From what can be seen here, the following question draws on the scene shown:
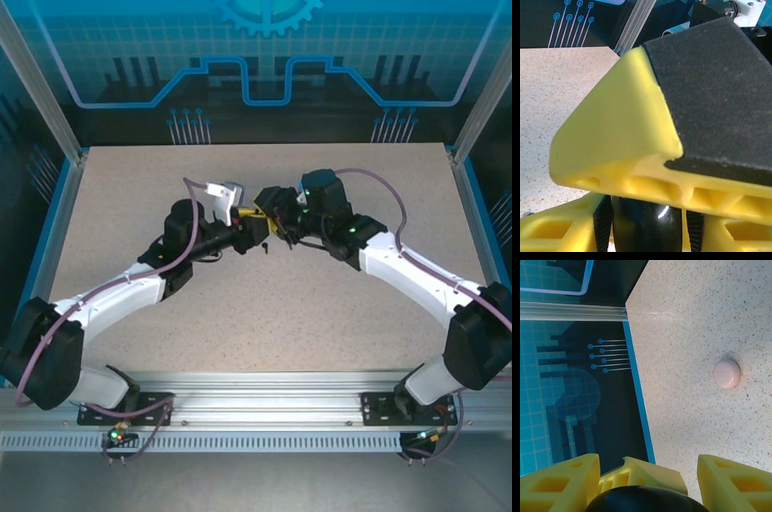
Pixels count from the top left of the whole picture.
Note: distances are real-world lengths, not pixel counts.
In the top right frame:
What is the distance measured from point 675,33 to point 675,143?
1.39 inches

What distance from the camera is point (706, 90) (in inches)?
1.98

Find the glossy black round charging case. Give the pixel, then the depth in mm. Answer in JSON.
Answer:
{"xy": [646, 232], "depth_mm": 73}

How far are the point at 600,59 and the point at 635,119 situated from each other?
0.676 m

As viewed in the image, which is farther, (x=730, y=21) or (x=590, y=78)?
(x=590, y=78)

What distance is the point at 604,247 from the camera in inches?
3.20

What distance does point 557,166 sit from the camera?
0.061m

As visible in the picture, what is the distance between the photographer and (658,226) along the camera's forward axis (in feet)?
0.238

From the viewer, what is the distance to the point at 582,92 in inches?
21.05

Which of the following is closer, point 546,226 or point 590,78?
point 546,226

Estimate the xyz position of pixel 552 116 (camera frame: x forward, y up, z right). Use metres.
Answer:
(0.440, 0.018, -0.175)

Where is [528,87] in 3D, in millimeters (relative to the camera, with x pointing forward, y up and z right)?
(461, 75, -232)

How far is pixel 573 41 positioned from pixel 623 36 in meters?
0.194

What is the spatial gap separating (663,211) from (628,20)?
2.530 feet

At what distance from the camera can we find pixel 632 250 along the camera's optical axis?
77 mm

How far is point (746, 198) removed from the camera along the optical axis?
54 mm

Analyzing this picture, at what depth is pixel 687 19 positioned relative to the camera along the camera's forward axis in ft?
2.225

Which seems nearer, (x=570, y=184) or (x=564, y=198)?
(x=570, y=184)
